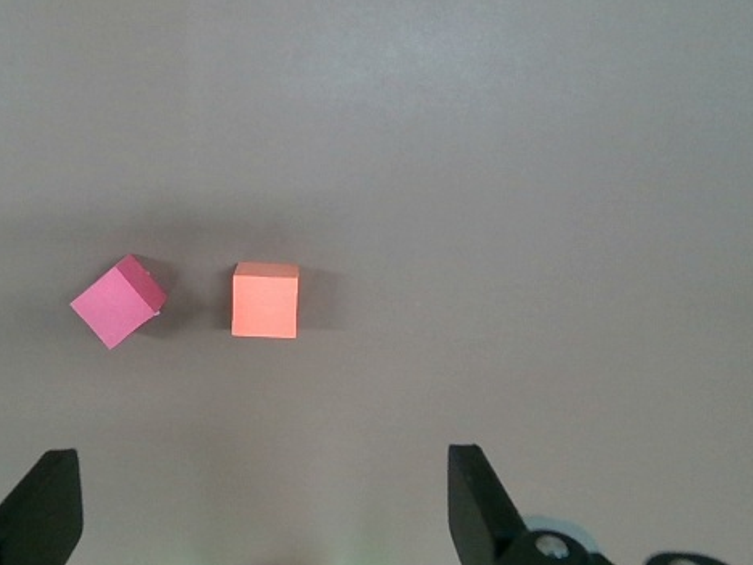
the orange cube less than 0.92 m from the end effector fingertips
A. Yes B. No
A

